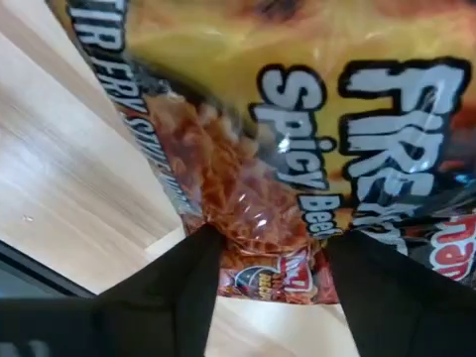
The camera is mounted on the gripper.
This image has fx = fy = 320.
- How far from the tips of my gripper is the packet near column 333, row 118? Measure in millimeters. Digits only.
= 60
